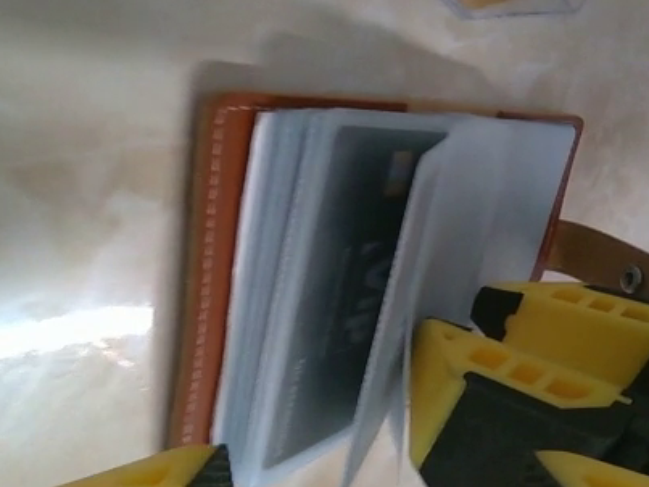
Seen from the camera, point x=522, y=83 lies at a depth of 20.0 centimetres.
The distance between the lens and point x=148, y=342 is 13.9 centimetres.
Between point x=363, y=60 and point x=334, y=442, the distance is 10.5 centimetres.
